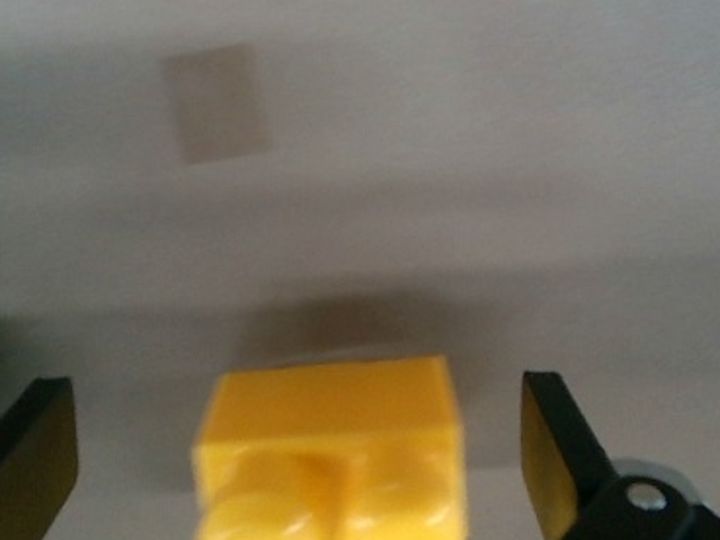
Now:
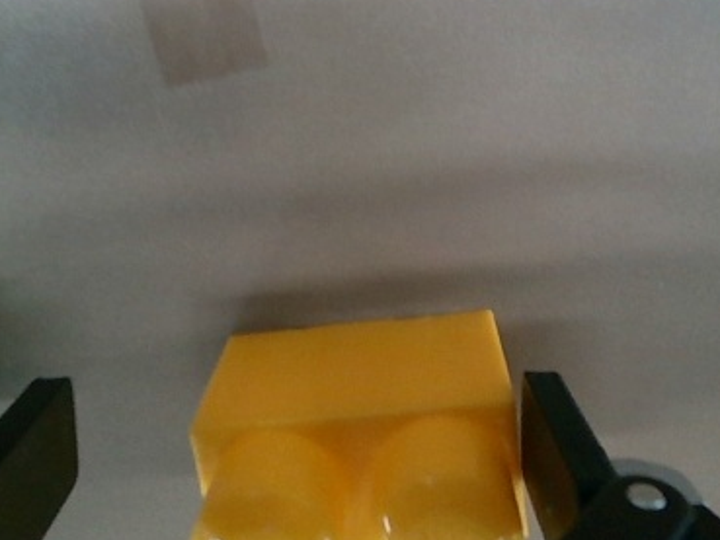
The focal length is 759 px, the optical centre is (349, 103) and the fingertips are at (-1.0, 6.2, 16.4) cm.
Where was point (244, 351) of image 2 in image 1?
[237, 386]
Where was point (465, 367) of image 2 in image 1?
[418, 403]
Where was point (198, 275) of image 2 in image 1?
[202, 309]
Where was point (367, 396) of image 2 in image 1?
[340, 425]
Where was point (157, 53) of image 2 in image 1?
[179, 135]
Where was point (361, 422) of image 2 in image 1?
[334, 445]
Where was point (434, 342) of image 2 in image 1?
[392, 381]
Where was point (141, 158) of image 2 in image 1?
[157, 217]
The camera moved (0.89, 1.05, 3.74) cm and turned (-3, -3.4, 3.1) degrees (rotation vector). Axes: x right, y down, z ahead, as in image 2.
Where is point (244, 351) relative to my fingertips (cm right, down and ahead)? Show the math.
In image 1: (237, 386)
Lens distortion: small
Corrected for the turn = (237, 386) rotated by (3, 3.4, -3.1) degrees = (298, 344)
Parallax in x = 298 - 244 = 54 px
Pixels from centre = 298 - 349 = -51 px
Depth = (focal length · move right - pixels from centre · move ahead) / parallax = (759 · 0.89 - (-51) · 3.74) / 54 = (675.51 - (-190.74)) / 54 = 866.25 / 54 = 16.0 cm
Right of the camera = (x - centre x) · depth / focal length = (244 - 349) · 16.0 / 759 = -2.2 cm
Down from the camera = (y - centre y) · depth / focal length = (351 - 103) · 16.0 / 759 = 5.2 cm
Offset = (right, down, depth) - fingertips = (-2.2, 5.2, 16.0) - (-1.0, 6.2, 16.4) = (-1.2, -1.0, -0.4) cm
Between the fingers? yes
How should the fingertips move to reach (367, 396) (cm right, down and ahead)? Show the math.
In image 1: (340, 425)
Lens distortion: small
Corrected for the turn = (340, 425) rotated by (3, 3.4, -3.1) degrees = (401, 378)
Parallax in x = 401 - 367 = 34 px
Pixels from centre = 401 - 349 = 52 px
Depth = (focal length · move right - pixels from centre · move ahead) / parallax = (759 · 0.89 - 52 · 3.74) / 34 = (675.51 - 194.48) / 34 = 481.03 / 34 = 14.1 cm
Right of the camera = (x - centre x) · depth / focal length = (367 - 349) · 14.1 / 759 = 0.3 cm
Down from the camera = (y - centre y) · depth / focal length = (396 - 103) · 14.1 / 759 = 5.4 cm
Offset = (right, down, depth) - fingertips = (0.3, 5.4, 14.1) - (-1.0, 6.2, 16.4) = (1.3, -0.8, -2.3) cm
Between the fingers? yes
